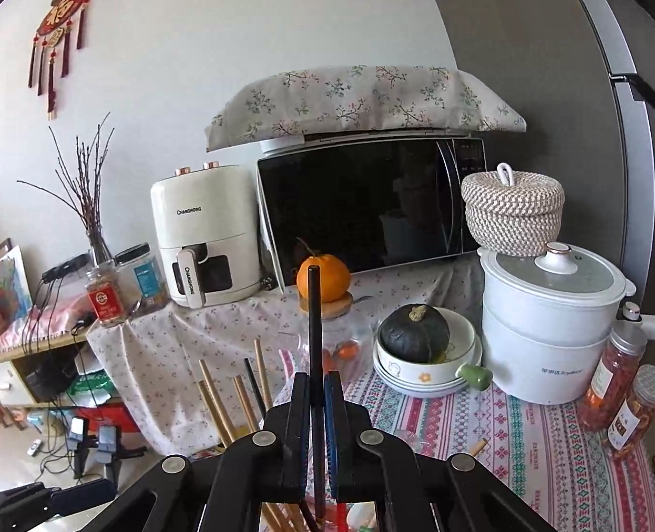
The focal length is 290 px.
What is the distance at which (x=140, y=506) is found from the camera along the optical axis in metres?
0.044

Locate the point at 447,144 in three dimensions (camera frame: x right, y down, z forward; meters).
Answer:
(0.227, -0.238, 0.495)

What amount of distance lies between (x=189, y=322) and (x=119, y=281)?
20.9cm

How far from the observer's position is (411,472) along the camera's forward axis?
5.9cm

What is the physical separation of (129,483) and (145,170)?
91.8 cm

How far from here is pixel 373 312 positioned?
495 mm

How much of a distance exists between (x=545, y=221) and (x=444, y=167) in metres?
0.246

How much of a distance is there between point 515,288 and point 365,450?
0.306m

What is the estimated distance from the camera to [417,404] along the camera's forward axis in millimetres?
370

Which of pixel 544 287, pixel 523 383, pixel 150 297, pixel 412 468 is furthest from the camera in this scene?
pixel 150 297

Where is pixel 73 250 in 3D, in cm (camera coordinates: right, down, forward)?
(-88.8, -9.2, 74.8)

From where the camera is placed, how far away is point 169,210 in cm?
53.0

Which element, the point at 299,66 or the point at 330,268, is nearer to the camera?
the point at 330,268

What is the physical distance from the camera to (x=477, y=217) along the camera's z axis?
1.260 feet

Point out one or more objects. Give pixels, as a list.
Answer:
- black chopstick [313,332]

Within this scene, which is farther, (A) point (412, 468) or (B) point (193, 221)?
(B) point (193, 221)

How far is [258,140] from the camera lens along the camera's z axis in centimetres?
42.2

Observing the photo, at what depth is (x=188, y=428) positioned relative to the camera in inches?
21.51
